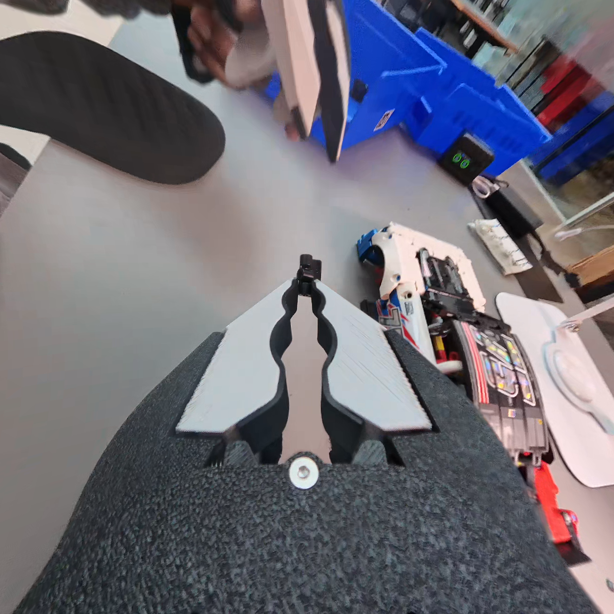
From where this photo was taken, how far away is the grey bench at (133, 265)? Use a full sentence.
From where the picture was taken, the grey bench at (133, 265) is about 18.3cm away.
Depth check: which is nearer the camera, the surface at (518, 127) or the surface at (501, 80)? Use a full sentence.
Checking the surface at (518, 127) against the surface at (501, 80), the one with less depth is the surface at (518, 127).
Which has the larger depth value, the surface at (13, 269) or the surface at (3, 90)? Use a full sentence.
Depth comparison of the surface at (13, 269) and the surface at (3, 90): the farther is the surface at (3, 90).
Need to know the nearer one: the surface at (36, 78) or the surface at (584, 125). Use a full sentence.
From the camera's viewpoint, the closer of the surface at (36, 78) and the surface at (584, 125) is the surface at (36, 78).
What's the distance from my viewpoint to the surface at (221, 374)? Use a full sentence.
The estimated depth of the surface at (221, 374) from the camera is 7.8cm.
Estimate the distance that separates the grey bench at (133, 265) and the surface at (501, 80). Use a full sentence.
Measured point to point, the grey bench at (133, 265) and the surface at (501, 80) are 624.2cm apart.
